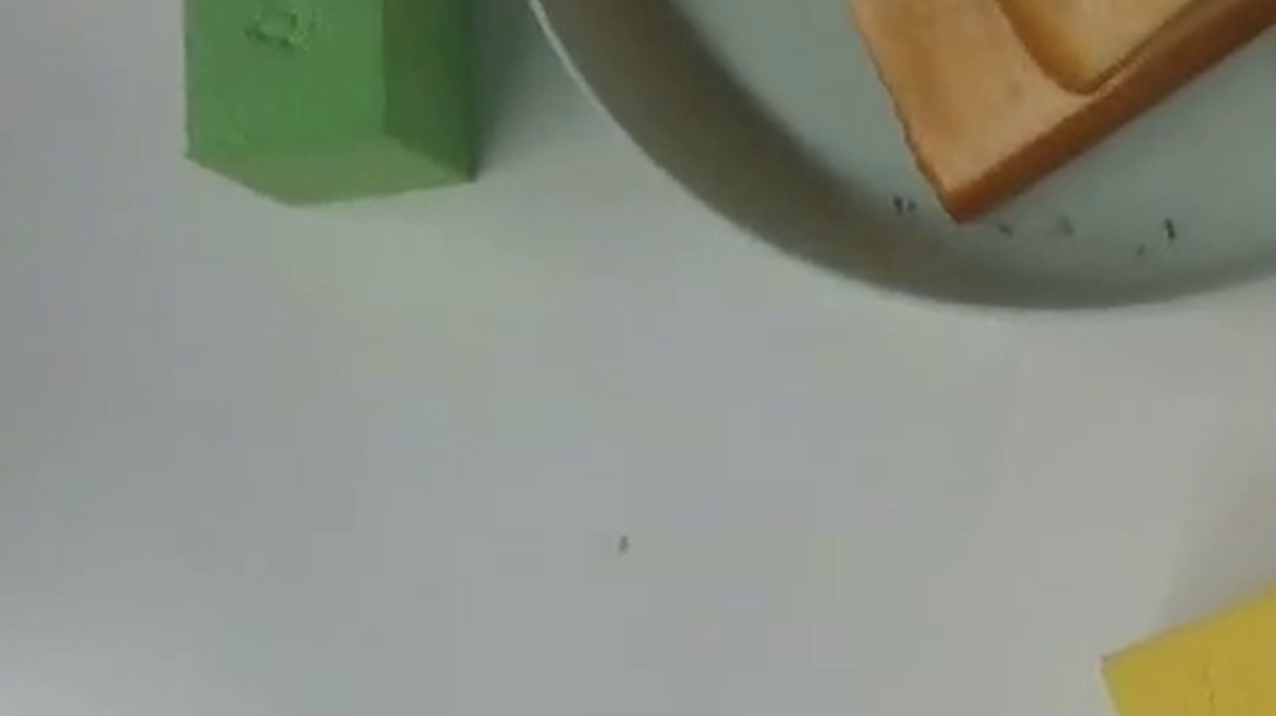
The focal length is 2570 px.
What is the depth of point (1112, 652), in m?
0.371
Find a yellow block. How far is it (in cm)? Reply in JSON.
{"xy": [1268, 700], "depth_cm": 32.9}
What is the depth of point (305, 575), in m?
0.424
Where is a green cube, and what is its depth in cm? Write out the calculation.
Position in the image: (333, 75)
Edges: (186, 65), (470, 49)
Size in pixels = sqrt((470 - 186)**2 + (65 - 49)**2) = 284 px
Physical size ~ 4.5 cm
Depth = focal length * physical size / size in pixels = 2570 * 4.5 / 284 = 40.7 cm
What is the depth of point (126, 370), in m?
0.440
